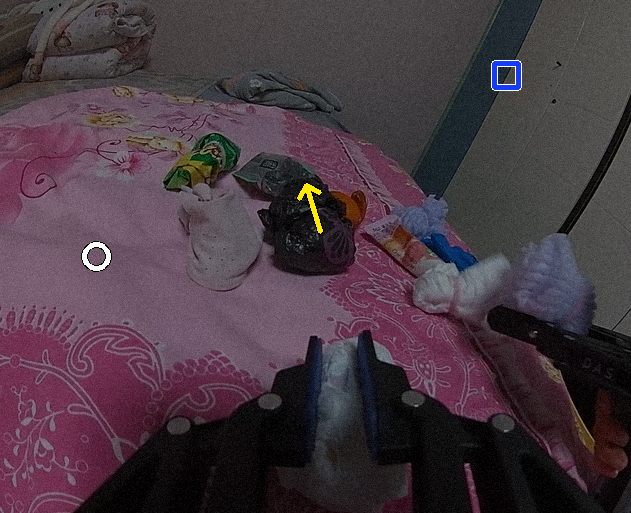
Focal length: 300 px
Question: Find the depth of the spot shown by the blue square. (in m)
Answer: 1.074

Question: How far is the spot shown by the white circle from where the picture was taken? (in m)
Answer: 0.148

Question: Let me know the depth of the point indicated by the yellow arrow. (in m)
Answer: 0.228

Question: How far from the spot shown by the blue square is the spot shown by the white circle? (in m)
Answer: 1.718

